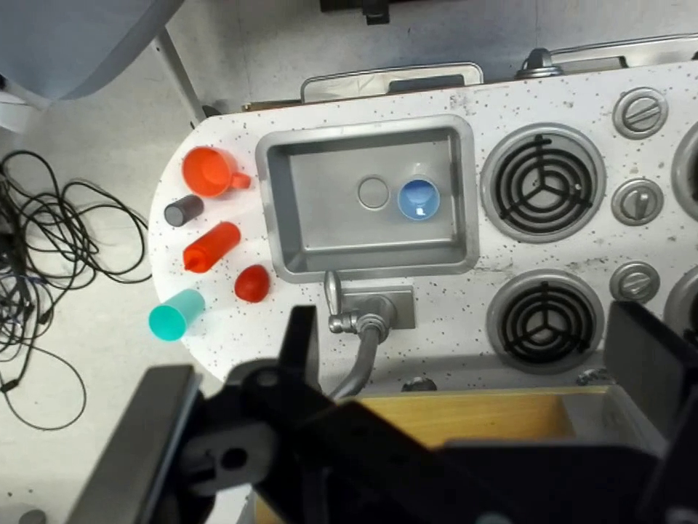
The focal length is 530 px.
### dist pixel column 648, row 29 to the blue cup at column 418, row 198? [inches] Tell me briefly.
About 28.5 in.

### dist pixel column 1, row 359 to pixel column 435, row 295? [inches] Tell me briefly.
About 55.0 in.

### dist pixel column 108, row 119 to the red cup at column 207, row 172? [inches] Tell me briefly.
About 30.3 in.

